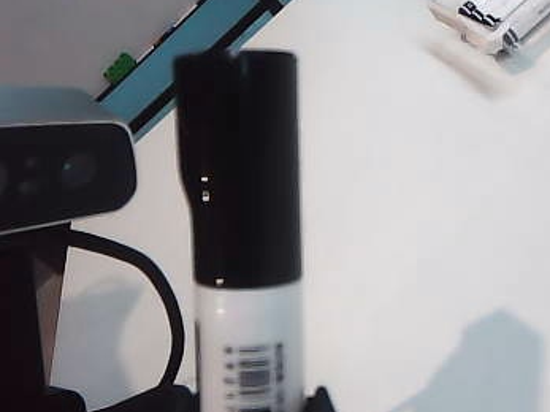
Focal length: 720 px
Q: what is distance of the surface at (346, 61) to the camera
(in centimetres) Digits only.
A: 54.4
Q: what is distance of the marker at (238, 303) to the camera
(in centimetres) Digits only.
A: 9.9
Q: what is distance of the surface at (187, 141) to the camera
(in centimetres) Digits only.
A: 10.1
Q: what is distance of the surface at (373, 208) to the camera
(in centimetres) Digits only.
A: 38.9
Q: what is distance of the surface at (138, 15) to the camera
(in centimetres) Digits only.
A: 228.6
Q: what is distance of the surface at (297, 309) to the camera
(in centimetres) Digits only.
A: 10.4
